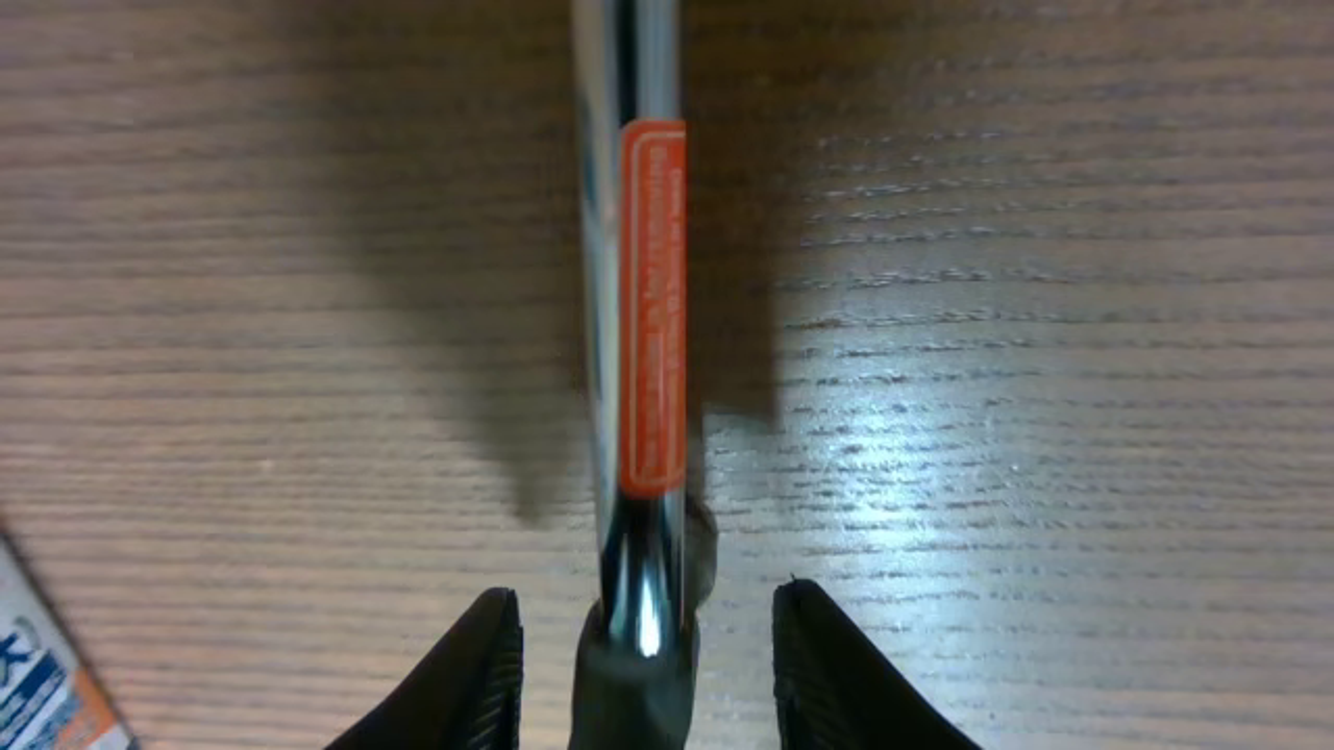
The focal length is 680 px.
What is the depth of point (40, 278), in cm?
9.6
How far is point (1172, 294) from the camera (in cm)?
8.7
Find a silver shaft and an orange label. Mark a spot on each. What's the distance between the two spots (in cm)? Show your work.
Silver shaft: at (628, 30), depth ≈ 5.4 cm
Orange label: at (655, 136), depth ≈ 5.7 cm
Offset across the image ≈ 0.8 cm
Depth offset = 5.7 - 5.4 = 0.3 cm
Total distance = √(offset across the image² + depth offset²) = √(0.8² + 0.3²) = 0.9 cm
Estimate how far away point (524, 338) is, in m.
0.096
